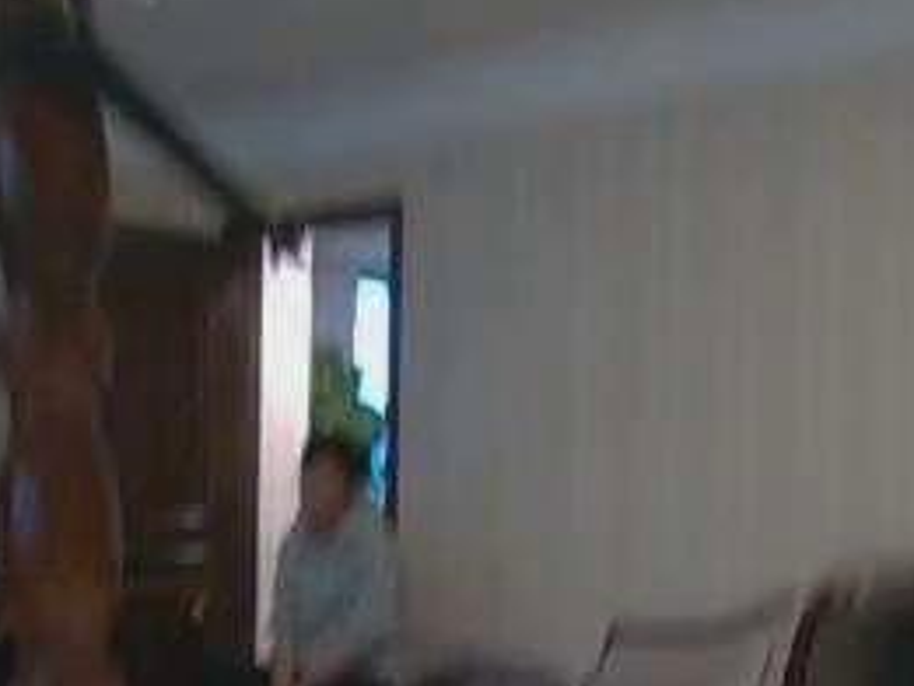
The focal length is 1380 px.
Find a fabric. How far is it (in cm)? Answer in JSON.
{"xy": [337, 610], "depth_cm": 395.8}
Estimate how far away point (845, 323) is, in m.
3.890
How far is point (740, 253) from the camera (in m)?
4.082
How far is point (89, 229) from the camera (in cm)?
89.5
